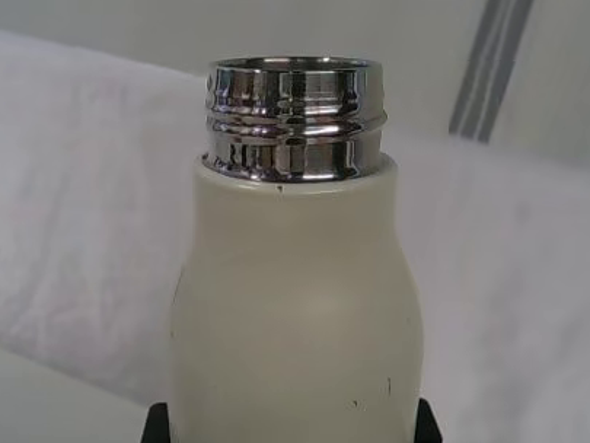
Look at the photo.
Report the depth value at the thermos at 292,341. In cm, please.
The depth is 12.6 cm.
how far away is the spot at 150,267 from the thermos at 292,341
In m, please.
Straight line: 0.482 m.
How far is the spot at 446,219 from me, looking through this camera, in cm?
I'd say 51.5 cm.
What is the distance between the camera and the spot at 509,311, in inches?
It's 20.3 in away.
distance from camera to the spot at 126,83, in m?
Maybe 0.569 m.
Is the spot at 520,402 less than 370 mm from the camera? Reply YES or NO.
NO
